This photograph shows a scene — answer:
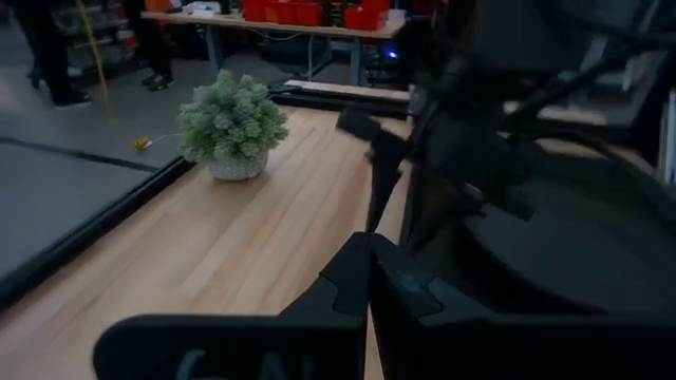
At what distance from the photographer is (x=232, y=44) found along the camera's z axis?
3605 mm

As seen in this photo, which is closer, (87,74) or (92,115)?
(92,115)

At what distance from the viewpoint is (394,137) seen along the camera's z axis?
0.927 ft

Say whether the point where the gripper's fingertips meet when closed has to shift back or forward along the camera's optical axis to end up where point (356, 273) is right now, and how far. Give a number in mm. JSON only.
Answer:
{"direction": "back", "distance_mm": 33}

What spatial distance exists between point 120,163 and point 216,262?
7.597 feet

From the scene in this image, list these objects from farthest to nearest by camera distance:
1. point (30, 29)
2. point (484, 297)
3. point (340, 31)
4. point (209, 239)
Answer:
point (30, 29)
point (340, 31)
point (209, 239)
point (484, 297)

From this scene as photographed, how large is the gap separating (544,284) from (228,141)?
388 mm

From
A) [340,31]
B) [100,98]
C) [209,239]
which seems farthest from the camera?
[100,98]

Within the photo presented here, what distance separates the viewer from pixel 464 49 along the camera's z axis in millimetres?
215

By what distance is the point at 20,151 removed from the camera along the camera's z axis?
236.4 centimetres

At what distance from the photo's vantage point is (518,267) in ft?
1.19

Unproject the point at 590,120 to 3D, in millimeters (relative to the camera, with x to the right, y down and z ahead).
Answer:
(503, -145, 680)

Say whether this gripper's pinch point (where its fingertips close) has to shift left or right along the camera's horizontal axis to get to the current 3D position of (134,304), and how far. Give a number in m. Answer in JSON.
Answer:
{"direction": "left", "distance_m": 0.201}

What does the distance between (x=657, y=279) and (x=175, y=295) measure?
0.49m

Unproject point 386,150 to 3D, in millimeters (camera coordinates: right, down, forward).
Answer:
(38, -35, 282)

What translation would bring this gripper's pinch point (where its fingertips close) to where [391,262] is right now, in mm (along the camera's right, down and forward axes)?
(2, -2, -26)

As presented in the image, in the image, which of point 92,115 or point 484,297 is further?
point 92,115

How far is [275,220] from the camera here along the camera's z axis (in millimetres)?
427

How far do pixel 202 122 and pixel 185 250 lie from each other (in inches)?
6.10

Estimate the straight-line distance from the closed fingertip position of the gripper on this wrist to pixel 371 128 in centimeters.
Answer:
18.3

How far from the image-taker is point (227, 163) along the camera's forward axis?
0.45 metres

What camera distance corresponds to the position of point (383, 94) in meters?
0.82

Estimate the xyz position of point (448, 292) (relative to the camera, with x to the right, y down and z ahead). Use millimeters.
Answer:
(22, 20, 68)

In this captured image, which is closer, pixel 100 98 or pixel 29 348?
pixel 29 348

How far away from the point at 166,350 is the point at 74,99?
3.99 meters

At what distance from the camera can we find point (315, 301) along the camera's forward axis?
64mm

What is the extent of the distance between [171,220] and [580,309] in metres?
0.45
